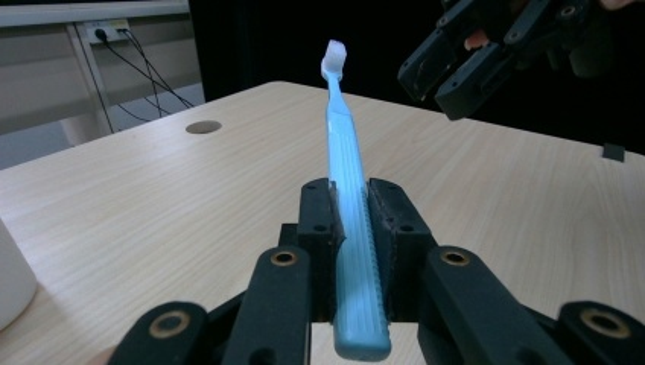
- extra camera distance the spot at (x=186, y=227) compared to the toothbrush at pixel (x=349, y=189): 18.4cm.
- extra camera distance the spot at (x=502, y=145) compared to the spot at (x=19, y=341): 22.5cm.
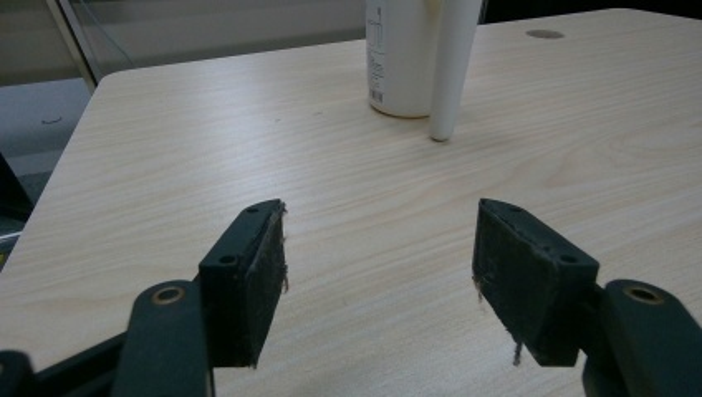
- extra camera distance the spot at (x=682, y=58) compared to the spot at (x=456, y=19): 19.0cm.
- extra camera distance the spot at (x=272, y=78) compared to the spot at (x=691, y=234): 19.3cm.
